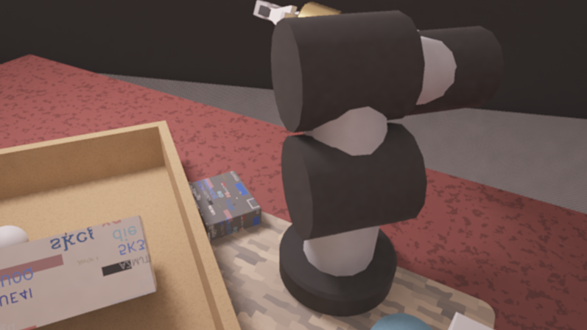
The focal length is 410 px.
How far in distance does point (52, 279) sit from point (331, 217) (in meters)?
0.258

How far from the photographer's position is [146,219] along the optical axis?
0.537m

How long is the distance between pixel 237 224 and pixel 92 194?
22.5 cm

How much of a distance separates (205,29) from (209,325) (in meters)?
2.575

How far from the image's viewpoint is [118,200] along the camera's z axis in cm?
56.5

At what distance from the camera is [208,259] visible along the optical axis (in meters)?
0.395

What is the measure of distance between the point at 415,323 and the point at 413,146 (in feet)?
0.515

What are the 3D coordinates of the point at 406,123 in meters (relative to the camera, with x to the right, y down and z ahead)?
(0.712, -0.261, 2.571)

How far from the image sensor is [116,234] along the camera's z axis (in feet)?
1.266

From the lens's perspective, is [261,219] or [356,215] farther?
[261,219]

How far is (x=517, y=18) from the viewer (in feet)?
7.874

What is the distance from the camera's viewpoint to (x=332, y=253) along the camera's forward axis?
0.418 metres

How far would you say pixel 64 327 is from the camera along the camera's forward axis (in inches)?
16.06

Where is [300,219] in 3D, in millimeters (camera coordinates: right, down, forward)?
(7, 52, 390)

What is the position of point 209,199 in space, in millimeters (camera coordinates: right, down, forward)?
(-111, 46, 536)

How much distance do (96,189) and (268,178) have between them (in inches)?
9.92

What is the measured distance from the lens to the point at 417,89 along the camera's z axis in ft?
1.175

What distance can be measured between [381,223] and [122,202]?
366 mm

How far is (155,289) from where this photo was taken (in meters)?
0.387
